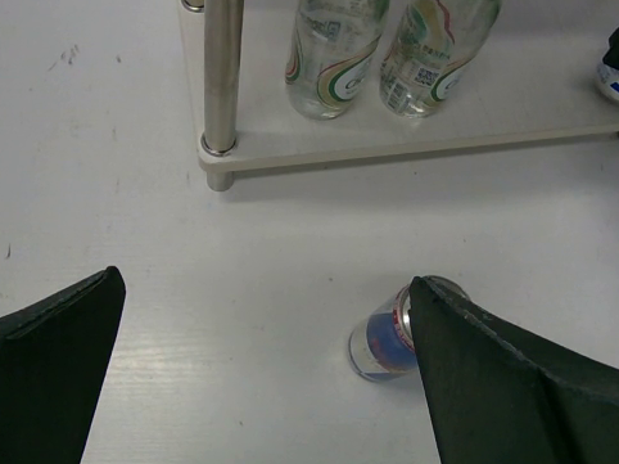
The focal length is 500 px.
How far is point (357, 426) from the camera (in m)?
0.41
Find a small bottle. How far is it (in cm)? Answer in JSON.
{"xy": [344, 0], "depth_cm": 33.3}
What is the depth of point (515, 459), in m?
0.08
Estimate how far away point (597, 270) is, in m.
0.49
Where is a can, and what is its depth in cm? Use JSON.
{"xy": [382, 347], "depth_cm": 34.3}
